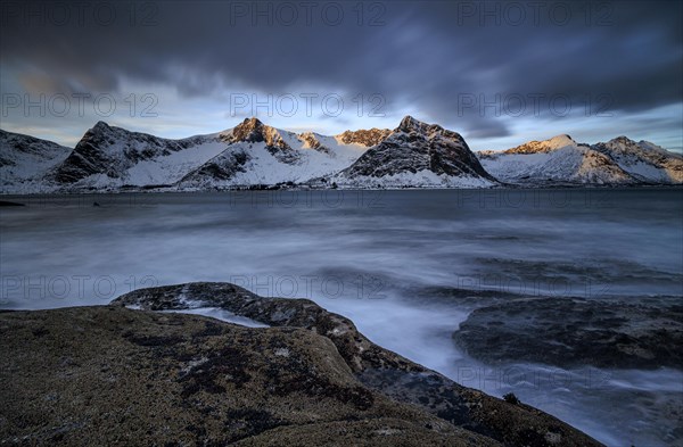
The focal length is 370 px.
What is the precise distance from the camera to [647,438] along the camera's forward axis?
376 centimetres

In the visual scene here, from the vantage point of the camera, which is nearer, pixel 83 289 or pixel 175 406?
pixel 175 406

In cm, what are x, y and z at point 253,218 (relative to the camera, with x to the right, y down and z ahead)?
(-812, -42, 3434)

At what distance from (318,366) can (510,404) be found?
1561 millimetres

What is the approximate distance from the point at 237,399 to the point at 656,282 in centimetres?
1176

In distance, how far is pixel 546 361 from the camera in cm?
518

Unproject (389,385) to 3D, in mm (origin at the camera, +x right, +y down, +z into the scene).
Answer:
(429, 1433, 3307)

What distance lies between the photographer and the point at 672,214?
38781mm

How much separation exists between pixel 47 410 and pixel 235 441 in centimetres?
122

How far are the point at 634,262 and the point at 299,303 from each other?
13.3 metres

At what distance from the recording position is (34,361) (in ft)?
9.32

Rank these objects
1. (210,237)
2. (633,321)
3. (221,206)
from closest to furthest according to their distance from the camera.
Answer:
(633,321)
(210,237)
(221,206)

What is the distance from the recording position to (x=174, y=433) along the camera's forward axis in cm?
210

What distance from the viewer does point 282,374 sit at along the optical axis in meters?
2.83

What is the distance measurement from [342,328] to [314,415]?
187cm

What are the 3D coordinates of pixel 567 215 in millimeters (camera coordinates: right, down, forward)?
(22393, -790, 36969)

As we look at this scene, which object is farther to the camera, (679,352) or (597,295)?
(597,295)

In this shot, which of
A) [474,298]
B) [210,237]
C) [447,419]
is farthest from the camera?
[210,237]

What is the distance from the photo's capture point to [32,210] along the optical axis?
146ft

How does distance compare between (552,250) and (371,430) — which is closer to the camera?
(371,430)

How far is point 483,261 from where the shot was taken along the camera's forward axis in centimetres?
1297

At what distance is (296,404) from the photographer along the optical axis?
2500mm

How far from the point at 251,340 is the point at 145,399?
1.06 meters
